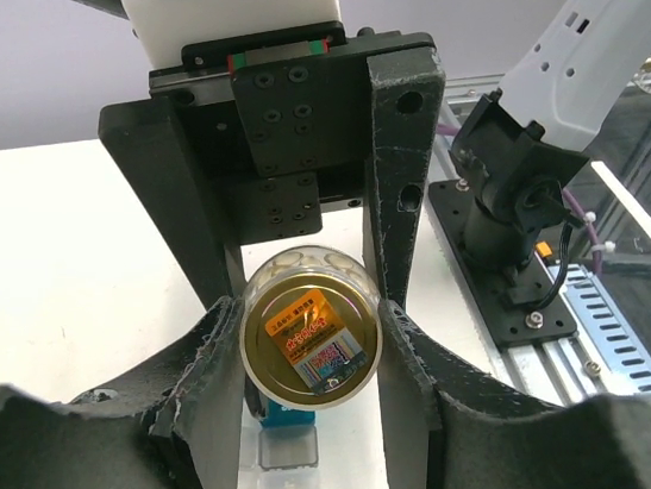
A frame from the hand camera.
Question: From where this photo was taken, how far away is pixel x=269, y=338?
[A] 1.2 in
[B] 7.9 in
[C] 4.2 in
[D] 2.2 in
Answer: C

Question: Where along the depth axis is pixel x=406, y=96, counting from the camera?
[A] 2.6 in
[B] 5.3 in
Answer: B

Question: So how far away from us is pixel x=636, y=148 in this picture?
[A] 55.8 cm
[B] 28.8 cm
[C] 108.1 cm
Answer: A

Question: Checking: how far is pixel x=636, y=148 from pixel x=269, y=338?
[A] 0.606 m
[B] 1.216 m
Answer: A

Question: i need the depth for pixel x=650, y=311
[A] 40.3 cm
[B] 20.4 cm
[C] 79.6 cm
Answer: A

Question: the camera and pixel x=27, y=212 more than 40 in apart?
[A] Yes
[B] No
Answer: B

